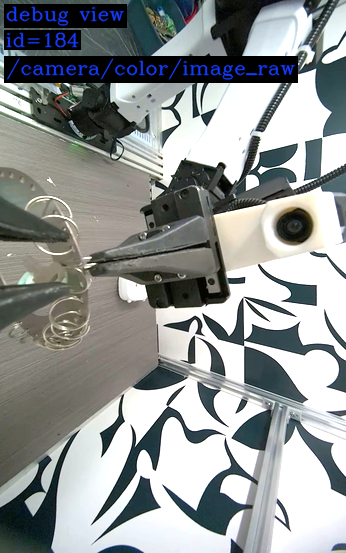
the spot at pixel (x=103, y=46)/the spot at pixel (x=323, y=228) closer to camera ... spot at pixel (x=323, y=228)
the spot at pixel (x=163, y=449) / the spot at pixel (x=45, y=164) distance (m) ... 0.718
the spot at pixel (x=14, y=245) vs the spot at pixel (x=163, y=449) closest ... spot at pixel (x=14, y=245)
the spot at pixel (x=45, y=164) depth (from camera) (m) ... 0.418
